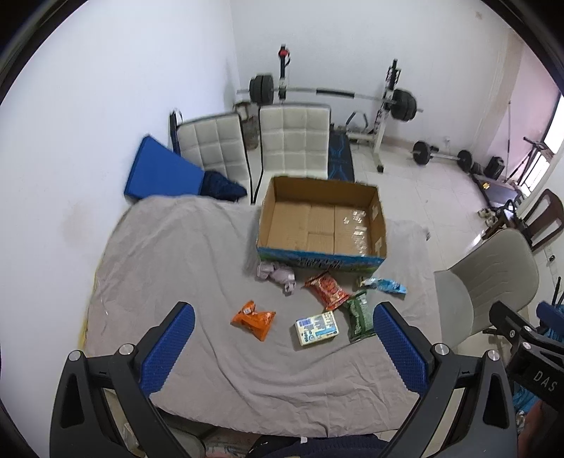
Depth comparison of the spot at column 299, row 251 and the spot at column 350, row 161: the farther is the spot at column 350, row 161.
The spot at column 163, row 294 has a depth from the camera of 52 centimeters.
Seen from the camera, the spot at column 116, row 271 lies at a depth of 54 centimeters.
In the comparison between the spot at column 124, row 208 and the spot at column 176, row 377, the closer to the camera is the spot at column 176, row 377.
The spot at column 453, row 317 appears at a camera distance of 70 centimeters.
